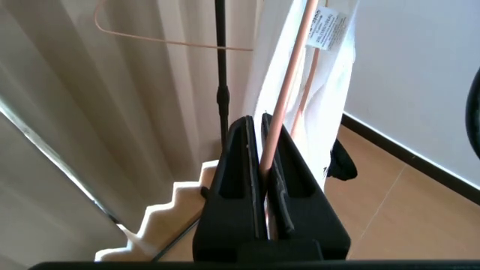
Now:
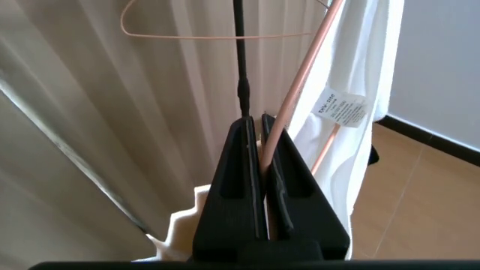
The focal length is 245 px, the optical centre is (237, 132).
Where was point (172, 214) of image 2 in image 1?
[148, 208]
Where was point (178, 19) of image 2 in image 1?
[164, 17]
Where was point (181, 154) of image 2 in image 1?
[161, 150]
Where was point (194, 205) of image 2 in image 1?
[171, 200]
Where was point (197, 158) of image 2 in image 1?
[178, 155]
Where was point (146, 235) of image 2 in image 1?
[118, 225]
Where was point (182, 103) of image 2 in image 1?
[165, 101]
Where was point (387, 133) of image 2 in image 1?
[371, 149]
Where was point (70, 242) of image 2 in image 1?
[34, 229]
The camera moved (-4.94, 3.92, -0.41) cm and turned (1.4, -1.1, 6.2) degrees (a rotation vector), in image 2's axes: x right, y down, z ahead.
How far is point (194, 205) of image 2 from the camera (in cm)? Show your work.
Match in image 1: (171, 200)
Lens distortion: small
With the camera's turn undone = (171, 200) rotated by (-1.4, 1.1, -6.2) degrees = (184, 213)
Parallax in x = 184 - 194 = -10 px
Pixels from centre = 184 - 237 = -53 px
Depth = (focal length * move right - pixels from centre * move ahead) / parallax = (245 * (-4.94) - (-53) * (-0.41)) / (-10) = (-1210.3 - 21.73) / (-10) = -1232.03 / (-10) = 123.2 cm
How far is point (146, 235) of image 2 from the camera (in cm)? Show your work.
Match in image 1: (118, 225)
Lens distortion: small
With the camera's turn undone = (118, 225) rotated by (-1.4, 1.1, -6.2) degrees = (134, 243)
Parallax in x = 134 - 146 = -12 px
Pixels from centre = 134 - 237 = -103 px
Depth = (focal length * move right - pixels from centre * move ahead) / parallax = (245 * (-4.94) - (-103) * (-0.41)) / (-12) = (-1210.3 - 42.23) / (-12) = -1252.53 / (-12) = 104.4 cm
